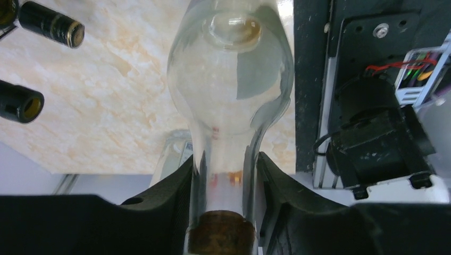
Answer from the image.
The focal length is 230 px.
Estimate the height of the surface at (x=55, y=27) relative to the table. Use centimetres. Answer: 6.5 centimeters
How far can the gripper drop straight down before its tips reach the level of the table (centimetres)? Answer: 18.0 centimeters
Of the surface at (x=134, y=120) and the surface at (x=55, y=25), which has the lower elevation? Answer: The surface at (x=134, y=120)
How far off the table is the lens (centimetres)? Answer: 25.9 centimeters
